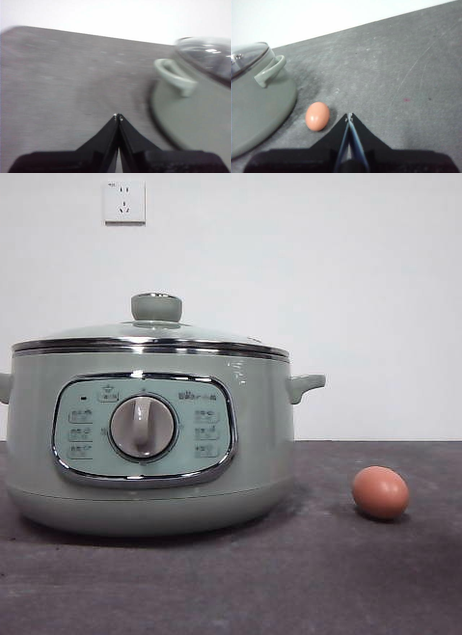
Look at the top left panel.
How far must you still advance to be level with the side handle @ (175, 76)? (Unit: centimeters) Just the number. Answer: 9.0
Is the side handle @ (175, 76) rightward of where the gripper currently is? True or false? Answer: True.
